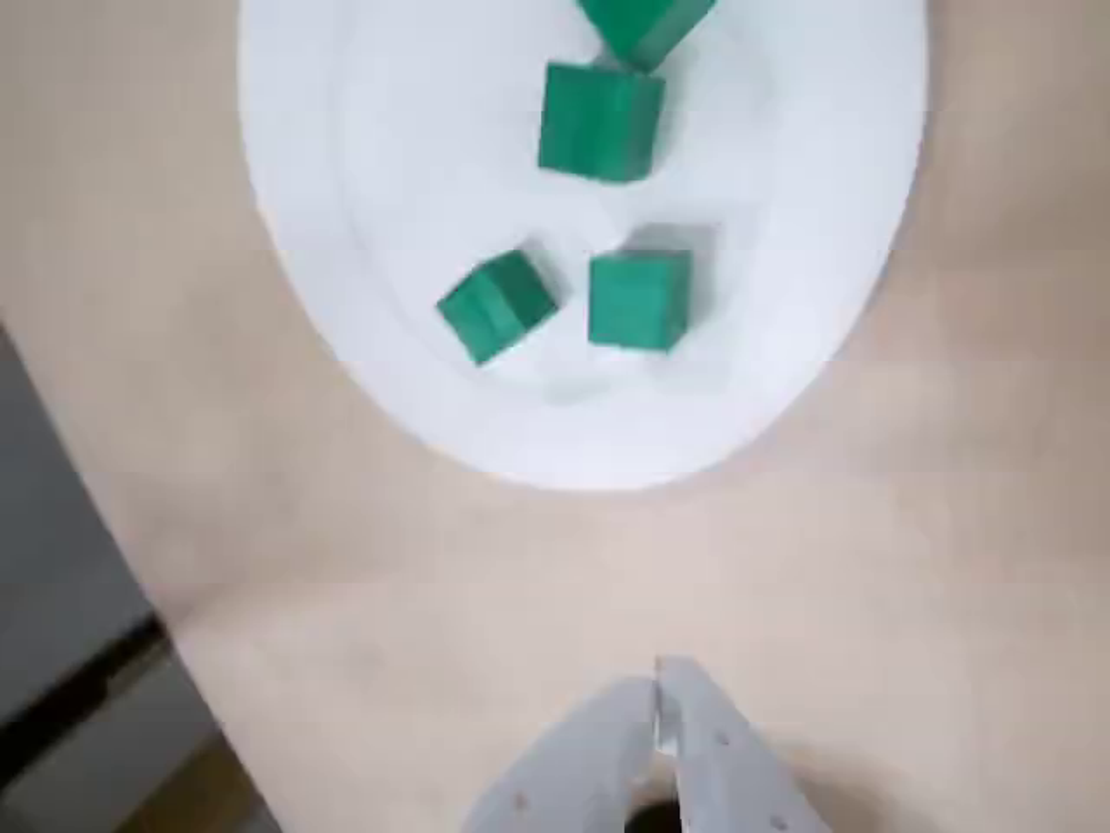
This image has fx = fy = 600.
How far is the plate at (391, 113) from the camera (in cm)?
18.9
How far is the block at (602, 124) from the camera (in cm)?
15.4
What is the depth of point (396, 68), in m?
0.179
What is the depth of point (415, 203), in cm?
19.3
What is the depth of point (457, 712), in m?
0.302
